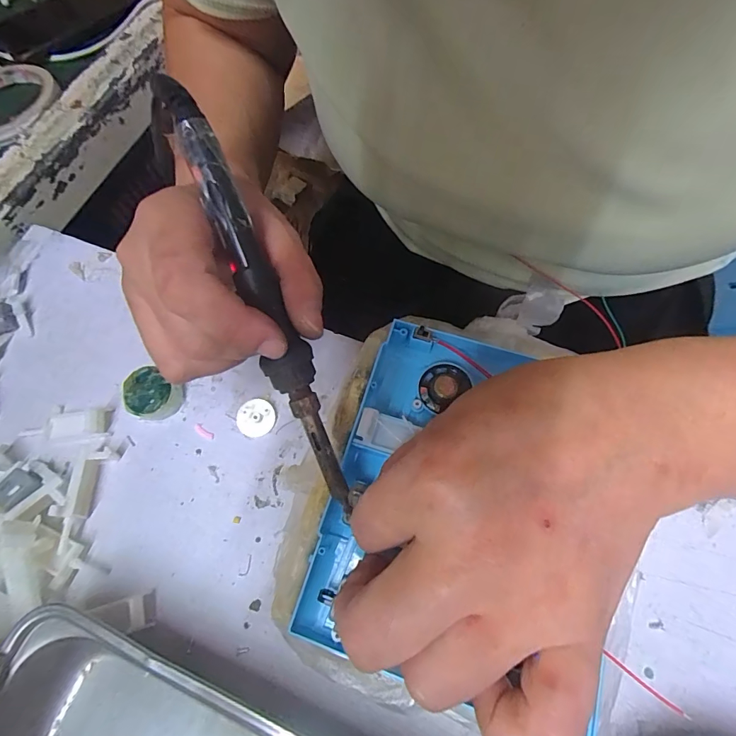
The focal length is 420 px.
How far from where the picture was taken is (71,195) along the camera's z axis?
370mm

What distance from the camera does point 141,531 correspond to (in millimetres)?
243

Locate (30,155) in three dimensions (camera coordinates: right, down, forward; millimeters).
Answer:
(-280, -176, 344)

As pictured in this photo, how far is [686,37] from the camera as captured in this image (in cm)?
13.7

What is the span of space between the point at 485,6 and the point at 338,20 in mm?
70

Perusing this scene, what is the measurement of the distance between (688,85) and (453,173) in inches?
3.78

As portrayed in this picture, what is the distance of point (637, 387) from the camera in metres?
0.135

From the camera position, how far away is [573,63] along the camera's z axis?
0.518 ft

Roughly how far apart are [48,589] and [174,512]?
0.235 feet

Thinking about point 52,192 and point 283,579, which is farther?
point 52,192

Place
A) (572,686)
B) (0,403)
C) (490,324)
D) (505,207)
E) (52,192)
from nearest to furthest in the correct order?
(572,686) < (505,207) < (490,324) < (0,403) < (52,192)

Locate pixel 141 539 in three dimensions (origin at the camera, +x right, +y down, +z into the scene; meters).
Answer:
(-0.131, 0.099, 0.241)

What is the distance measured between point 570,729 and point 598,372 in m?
0.101

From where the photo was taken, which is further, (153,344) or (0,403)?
(0,403)

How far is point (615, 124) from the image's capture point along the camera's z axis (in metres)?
0.162

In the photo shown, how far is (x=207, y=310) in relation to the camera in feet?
0.482

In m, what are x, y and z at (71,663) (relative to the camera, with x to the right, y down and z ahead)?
(-0.149, 0.148, 0.209)

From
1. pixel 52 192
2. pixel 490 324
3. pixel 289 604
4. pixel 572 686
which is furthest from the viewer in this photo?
pixel 52 192

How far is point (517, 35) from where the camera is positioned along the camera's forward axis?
16.1cm

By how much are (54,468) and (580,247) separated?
0.334 metres

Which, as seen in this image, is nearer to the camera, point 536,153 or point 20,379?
point 536,153

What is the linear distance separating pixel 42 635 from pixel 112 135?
402mm

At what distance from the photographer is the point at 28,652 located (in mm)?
192
